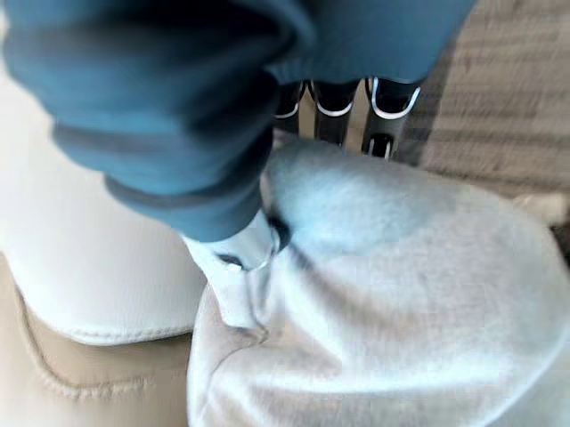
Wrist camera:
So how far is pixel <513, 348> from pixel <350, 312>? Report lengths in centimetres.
4.3 centimeters
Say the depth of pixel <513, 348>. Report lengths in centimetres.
7.6 centimeters
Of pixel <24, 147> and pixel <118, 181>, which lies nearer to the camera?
Pixel <118, 181>
